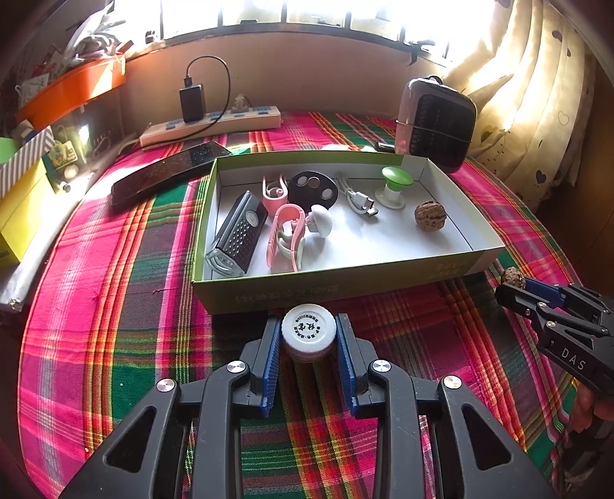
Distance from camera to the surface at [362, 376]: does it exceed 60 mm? yes
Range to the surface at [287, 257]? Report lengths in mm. Looks like 160 mm.
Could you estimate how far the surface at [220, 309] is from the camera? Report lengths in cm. Around 13.1 cm.
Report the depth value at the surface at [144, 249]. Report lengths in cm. Around 16.8 cm.
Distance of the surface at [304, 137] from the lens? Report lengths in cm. The surface at [304, 137] sits about 32.8 cm away.
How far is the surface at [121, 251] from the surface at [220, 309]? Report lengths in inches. That's roughly 4.9 in.
